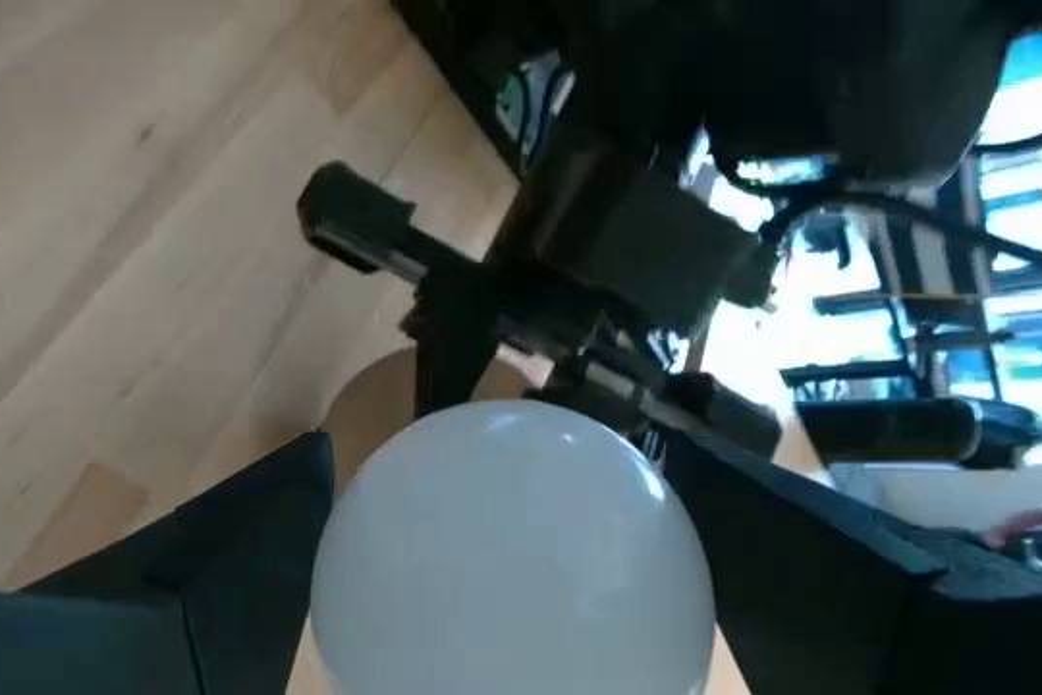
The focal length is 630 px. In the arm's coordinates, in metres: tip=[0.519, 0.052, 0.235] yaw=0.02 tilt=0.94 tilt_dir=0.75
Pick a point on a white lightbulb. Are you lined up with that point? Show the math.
White lightbulb: pixel (512, 551)
Where the gripper would land if lowered vertically: (505, 455)
Gap right in the image ≈ -0.016 m
Gap up in the image ≈ -0.014 m
Image right, in the arm's axes = (cos(yaw), sin(yaw)) = (cos(0.02), sin(0.02)) = (1.000, 0.020)
Image up, in the arm's axes = (-sin(yaw), cos(yaw)) = (-0.020, 1.000)
Move = gap right × image right + gap up × image up = -0.016 × (1.000, 0.020) + (-0.014) × (-0.020, 1.000) = (-0.016, -0.014) m
Goal = tip + move = (0.519, 0.052) + (-0.016, -0.014) = (0.503, 0.038) m
Distance to move = √((-0.016)² + (-0.014)²) = 0.021 m
Lined up (within 0.02 m)? 0.021 ≥ 0.02, so no
